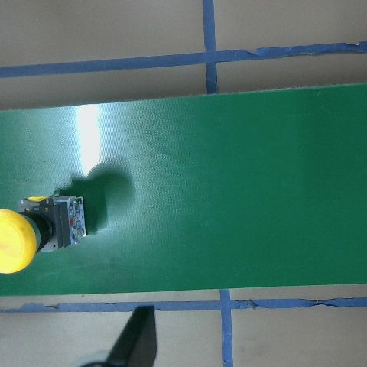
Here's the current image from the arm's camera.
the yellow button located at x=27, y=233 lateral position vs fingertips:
Left: 14 centimetres.
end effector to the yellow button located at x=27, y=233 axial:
7 centimetres.
